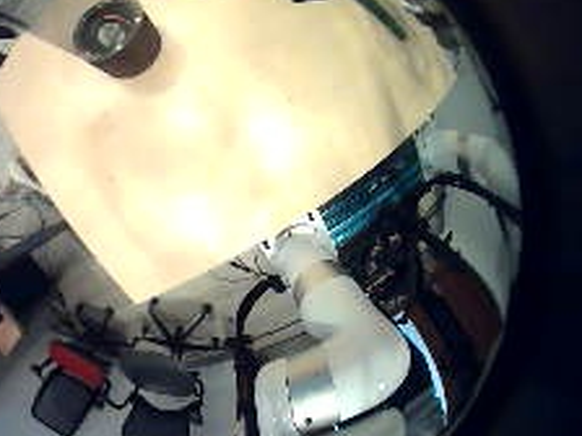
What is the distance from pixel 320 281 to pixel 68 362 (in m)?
1.720

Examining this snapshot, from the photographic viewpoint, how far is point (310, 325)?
25.3cm

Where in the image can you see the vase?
(107,40)

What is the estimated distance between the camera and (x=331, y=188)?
0.374m

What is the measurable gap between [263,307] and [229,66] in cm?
146.9

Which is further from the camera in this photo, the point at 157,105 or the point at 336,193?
the point at 336,193

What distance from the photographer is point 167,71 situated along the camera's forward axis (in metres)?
0.225

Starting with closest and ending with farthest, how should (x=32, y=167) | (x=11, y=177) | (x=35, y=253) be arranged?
(x=32, y=167), (x=11, y=177), (x=35, y=253)

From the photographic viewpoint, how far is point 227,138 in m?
0.290

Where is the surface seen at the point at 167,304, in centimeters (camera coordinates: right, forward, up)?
(-81.2, 113.0, -65.7)

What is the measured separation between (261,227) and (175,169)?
180 mm

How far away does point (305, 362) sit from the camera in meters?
0.192

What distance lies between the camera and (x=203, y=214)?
313mm

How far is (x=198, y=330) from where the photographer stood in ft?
4.211

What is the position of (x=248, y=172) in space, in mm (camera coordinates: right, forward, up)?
(-65, 317, 74)

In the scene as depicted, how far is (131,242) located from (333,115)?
0.441 meters

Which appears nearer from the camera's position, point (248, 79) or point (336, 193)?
point (248, 79)

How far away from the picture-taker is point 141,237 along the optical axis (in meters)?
0.285
